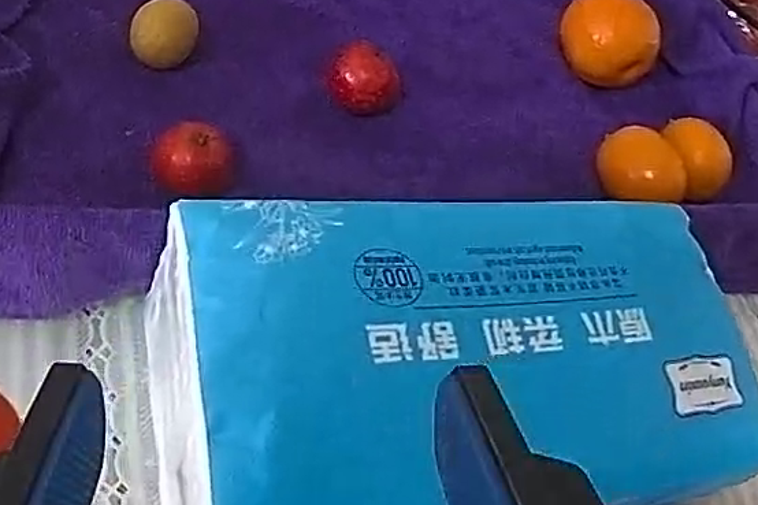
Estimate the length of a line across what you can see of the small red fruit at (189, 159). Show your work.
True size: about 2.5 cm
Edge pixels: (149, 159), (233, 159)
Size in the image = 233 - 149 = 84 px
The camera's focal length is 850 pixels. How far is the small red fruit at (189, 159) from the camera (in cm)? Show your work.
Distance = focal length * true size / size in the image = 850 * 2.5 / 84 = 25.3 cm
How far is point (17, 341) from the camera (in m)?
0.225
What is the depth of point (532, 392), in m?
0.180
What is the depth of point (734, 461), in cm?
18.4
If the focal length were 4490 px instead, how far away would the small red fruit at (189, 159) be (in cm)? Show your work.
Distance = focal length * true size / size in the image = 4490 * 2.5 / 84 = 133.6 cm
